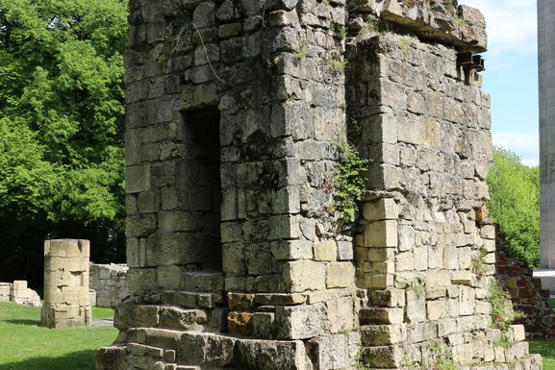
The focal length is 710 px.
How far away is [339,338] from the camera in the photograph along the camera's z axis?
24.4ft

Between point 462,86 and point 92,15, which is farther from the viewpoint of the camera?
point 92,15

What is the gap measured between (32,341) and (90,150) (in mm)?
12341

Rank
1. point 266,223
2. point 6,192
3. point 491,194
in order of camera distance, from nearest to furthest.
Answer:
point 266,223 < point 6,192 < point 491,194

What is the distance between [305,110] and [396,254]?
1957mm

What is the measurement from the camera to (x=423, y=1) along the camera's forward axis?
9179mm

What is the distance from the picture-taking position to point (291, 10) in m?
7.63

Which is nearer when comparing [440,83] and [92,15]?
[440,83]

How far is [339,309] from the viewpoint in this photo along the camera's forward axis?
764 cm

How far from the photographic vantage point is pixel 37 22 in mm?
24500

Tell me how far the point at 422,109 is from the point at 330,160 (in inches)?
68.1

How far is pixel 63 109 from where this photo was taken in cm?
2485

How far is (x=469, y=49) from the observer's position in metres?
9.95

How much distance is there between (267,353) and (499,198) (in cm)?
3977

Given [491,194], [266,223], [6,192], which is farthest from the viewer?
[491,194]

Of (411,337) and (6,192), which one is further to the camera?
(6,192)

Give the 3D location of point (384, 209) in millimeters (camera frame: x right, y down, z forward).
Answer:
(1183, 276, 7930)

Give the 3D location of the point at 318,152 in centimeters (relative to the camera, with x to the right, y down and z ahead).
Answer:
(45, -35, 770)

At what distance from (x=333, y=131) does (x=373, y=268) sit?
1.60 m

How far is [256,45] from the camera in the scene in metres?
7.73

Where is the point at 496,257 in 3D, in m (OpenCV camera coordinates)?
(4.94, 1.62, 16.16)

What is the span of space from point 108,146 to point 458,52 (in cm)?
1760

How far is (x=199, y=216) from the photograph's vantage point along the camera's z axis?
8658 mm
